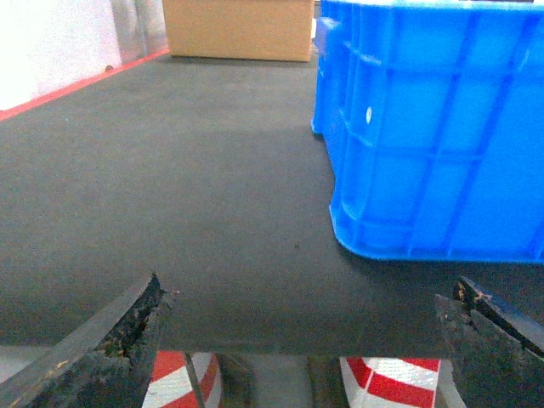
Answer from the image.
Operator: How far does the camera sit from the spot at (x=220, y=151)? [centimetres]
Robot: 44.9
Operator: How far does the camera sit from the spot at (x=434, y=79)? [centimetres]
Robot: 19.6
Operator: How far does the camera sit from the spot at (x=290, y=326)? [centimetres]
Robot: 23.2
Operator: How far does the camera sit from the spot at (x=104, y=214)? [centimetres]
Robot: 31.7
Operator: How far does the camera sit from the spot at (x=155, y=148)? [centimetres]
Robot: 45.5
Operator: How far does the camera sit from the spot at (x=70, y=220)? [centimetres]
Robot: 30.8
